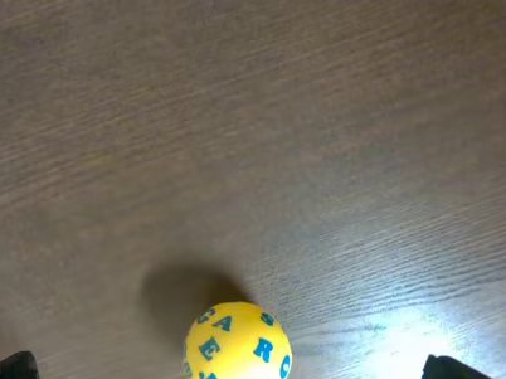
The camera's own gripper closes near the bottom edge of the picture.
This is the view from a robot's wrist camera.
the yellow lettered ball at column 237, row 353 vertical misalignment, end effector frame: down 88 mm
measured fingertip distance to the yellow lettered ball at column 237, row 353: 137 mm
